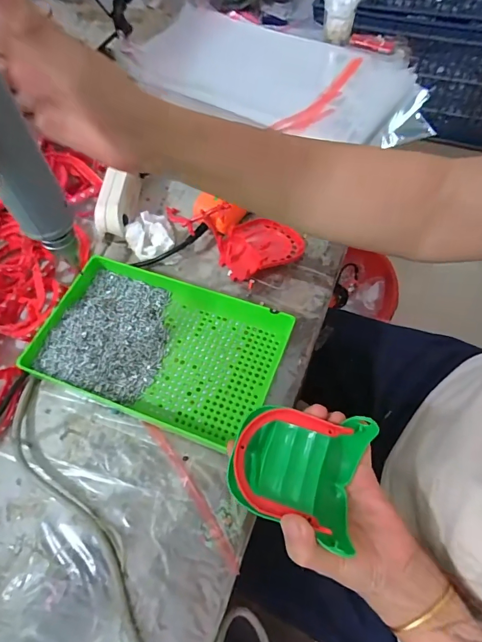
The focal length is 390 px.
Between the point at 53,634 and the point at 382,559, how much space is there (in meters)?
0.26

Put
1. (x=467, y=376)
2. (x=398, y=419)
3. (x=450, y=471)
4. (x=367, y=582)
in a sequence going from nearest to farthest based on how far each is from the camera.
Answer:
(x=367, y=582) → (x=450, y=471) → (x=467, y=376) → (x=398, y=419)

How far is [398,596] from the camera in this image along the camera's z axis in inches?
11.03

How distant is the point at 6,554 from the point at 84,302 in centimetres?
24.3

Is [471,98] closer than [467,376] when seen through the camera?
No

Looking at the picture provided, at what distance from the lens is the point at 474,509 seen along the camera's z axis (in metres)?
0.31

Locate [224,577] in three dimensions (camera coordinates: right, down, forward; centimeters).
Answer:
(-1.4, 21.4, 32.4)

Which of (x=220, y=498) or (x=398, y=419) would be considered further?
(x=398, y=419)

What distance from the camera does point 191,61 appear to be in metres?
0.64

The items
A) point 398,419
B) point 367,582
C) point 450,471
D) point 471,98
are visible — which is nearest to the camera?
point 367,582

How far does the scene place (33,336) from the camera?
15.97 inches

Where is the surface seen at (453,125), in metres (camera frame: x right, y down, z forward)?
(0.786, -0.726, 1.438)

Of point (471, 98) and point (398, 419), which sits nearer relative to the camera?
point (398, 419)

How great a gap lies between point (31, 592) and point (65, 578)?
0.03 meters

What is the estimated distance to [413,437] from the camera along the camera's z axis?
42.1cm

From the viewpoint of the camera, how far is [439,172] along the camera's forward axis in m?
0.30

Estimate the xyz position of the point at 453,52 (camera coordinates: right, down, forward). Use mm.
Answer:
(695, -881, 1270)

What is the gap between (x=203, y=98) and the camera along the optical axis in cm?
61.8

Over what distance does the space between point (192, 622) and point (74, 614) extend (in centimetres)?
9.5

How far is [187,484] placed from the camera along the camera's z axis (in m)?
0.36

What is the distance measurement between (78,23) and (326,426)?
98.0cm

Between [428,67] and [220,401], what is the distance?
150.3 cm

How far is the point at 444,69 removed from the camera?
131.6 centimetres
